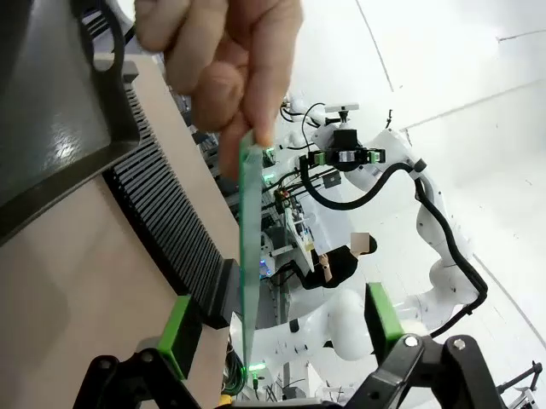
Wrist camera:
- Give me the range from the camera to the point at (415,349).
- About 96 mm.
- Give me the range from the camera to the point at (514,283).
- About 2757 mm.
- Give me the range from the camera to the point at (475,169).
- About 4283 mm.
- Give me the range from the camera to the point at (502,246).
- About 3226 mm.
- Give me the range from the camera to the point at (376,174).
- About 713 mm.
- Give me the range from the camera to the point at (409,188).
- About 4426 mm.
